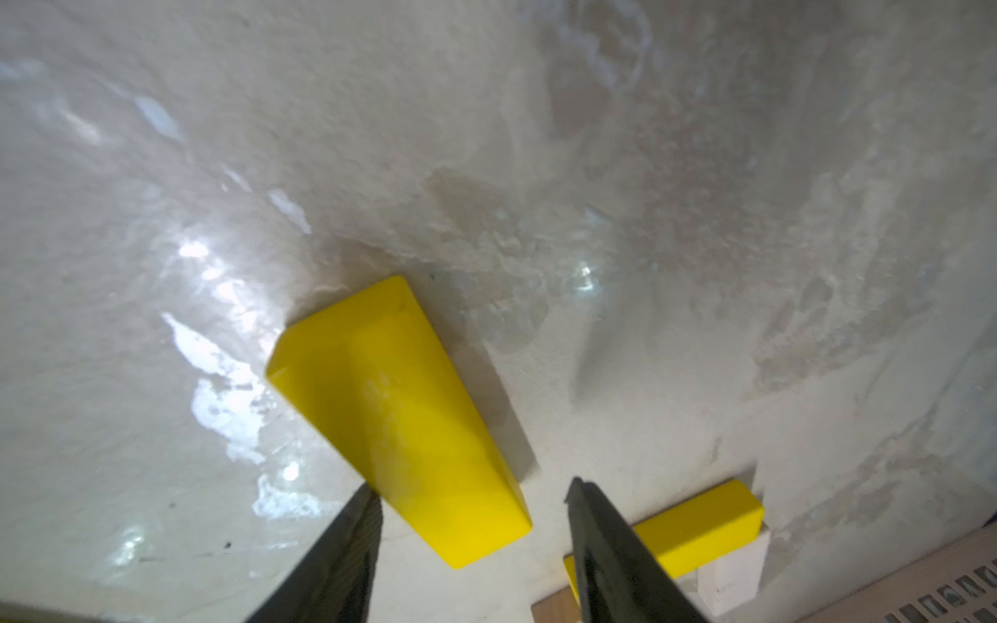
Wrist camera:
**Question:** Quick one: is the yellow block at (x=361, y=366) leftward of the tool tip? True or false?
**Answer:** True

